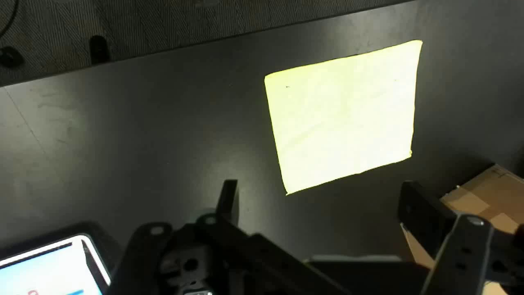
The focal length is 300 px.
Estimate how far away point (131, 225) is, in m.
0.693
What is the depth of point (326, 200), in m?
0.818
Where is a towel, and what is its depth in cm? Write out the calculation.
Pixel: (344, 119)
Edges: (273, 135), (414, 102)
Apparent span = sqrt((414 - 273)^2 + (135 - 102)^2) = 145 px
Real span: about 36.1 cm
Depth = focal length * real span / apparent span = 300 * 36.1 / 145 = 74.7 cm
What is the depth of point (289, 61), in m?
0.607
